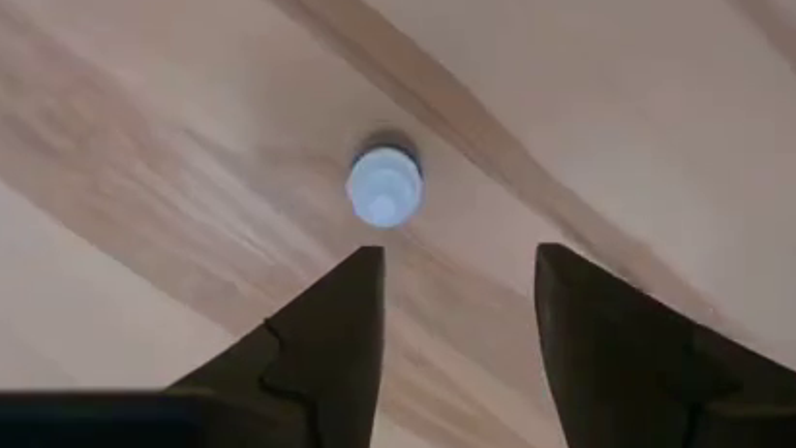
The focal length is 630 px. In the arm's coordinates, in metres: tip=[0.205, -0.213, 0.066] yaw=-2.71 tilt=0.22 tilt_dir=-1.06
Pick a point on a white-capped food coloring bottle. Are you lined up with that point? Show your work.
White-capped food coloring bottle: pixel (386, 187)
Going straight down, the gripper lands at: (448, 198)
Offset right in the picture ≈ -0.016 m
Offset up in the picture ≈ 0.008 m
Picture right, in the arm's axes = (cos(yaw), sin(yaw)) = (cos(-2.71), sin(-2.71)) = (-0.908, -0.418)
Picture up, in the arm's axes = (-sin(yaw), cos(yaw)) = (0.418, -0.908)
Move = offset right · picture right + offset up · picture up = -0.016 · (-0.908, -0.418) + 0.008 · (0.418, -0.908) = (0.018, -0.001) m
Target = tip + move = (0.205, -0.213) + (0.018, -0.001) = (0.223, -0.214) m
Distance to move = √(0.018² + (-0.001)²) = 0.018 m
Lined up (within 0.02 m)? 0.018 < 0.02, so yes
